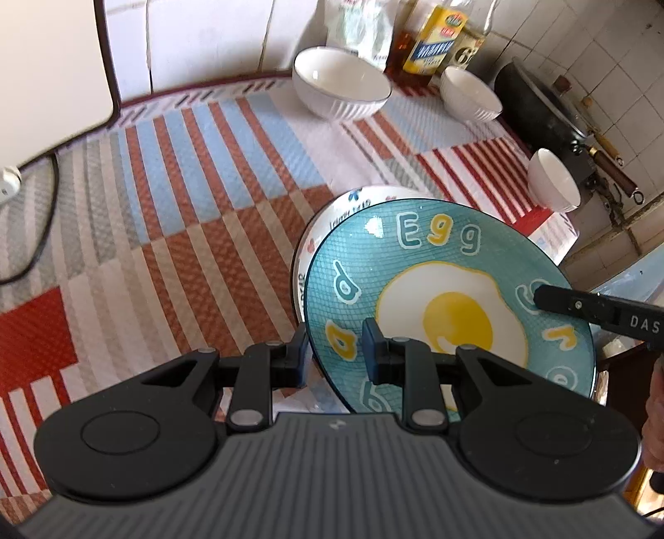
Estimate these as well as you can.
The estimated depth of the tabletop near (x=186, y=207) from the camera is 10 in.
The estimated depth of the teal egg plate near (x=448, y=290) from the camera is 8 in.
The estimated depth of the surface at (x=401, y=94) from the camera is 17 in.
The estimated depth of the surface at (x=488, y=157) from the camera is 17 in.
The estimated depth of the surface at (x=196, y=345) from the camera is 8 in.
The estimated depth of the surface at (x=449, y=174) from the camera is 15 in.
